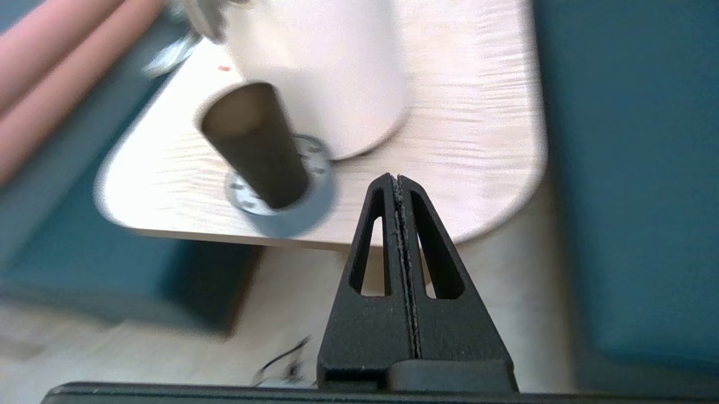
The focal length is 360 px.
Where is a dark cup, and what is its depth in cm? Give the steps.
Location: (243, 125)
Edge pixels: (231, 91), (275, 208)
Span in the image = √((275 - 231)² + (208 - 91)²) = 125 px
True span ≈ 12.2 cm
Depth = focal length × true span / span in the image = 360 × 12.2 / 125 = 35.1 cm
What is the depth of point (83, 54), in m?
1.163
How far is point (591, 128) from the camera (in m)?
0.808
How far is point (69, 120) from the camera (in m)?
1.145
